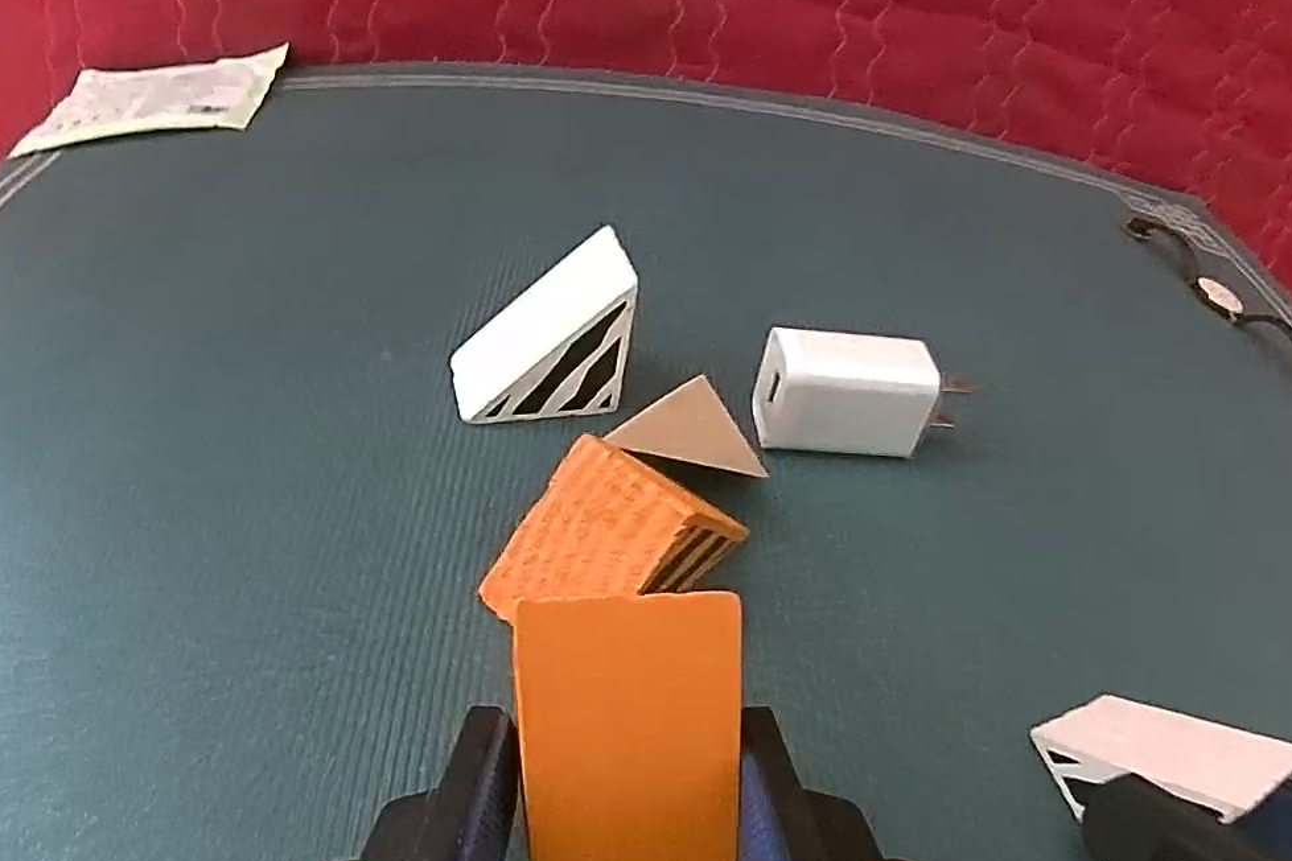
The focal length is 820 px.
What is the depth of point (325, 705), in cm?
14.8
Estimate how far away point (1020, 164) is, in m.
0.421
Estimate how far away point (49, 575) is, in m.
0.157
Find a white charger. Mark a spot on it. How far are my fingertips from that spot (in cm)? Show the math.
Where the fingertips would meet: at (624, 727), depth ≈ 13.1 cm
White charger: at (832, 392), depth ≈ 19.6 cm
Forward = object depth − fingertip depth = 19.6 − 13.1 = 6.5 cm
Right of the fingertips ≈ 5.1 cm
Down from the fingertips ≈ -6.5 cm
Total distance = √(forward² + right² + down²) = √(6.5² + 5.1² + (-6.5)²) = 10.5 cm
